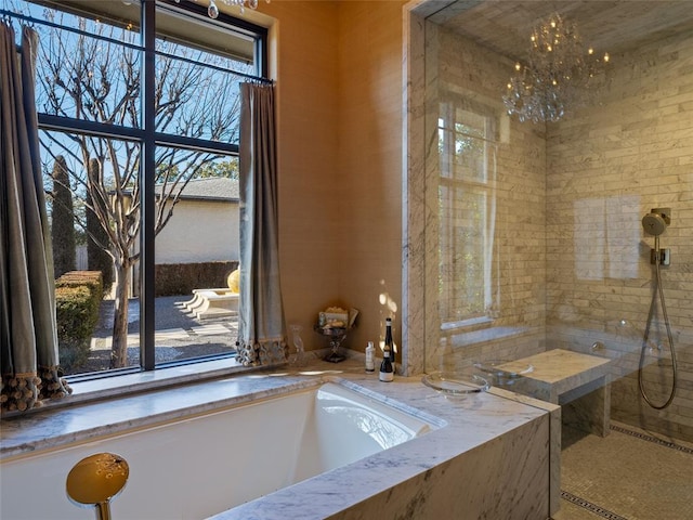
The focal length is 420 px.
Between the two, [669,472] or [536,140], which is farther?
[536,140]

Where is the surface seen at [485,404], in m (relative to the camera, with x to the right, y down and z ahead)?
(0.66, 0.69, 2.03)

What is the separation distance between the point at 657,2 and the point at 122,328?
3.30 m

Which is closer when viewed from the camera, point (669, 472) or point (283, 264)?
point (669, 472)

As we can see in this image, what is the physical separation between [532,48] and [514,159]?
0.66 meters

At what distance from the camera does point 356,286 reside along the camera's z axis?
284 cm

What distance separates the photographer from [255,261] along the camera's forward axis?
258cm

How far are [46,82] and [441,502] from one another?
2598 mm

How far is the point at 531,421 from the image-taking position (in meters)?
1.83

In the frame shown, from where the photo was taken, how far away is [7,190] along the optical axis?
6.11ft

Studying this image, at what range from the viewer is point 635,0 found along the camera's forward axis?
2193 millimetres

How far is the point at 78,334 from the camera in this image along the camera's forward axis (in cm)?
224

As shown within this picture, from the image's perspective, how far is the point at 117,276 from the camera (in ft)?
7.72

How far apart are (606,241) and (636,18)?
120 cm

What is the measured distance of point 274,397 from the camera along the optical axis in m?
2.27

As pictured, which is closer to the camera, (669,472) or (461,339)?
(669,472)

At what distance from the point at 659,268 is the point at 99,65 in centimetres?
326

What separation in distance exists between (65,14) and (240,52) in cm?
95

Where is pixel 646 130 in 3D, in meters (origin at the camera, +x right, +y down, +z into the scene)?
(1.71, -0.74, 2.42)

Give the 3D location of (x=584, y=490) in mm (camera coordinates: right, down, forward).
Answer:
(1116, 1080, 1993)

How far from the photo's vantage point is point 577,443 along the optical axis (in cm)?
215
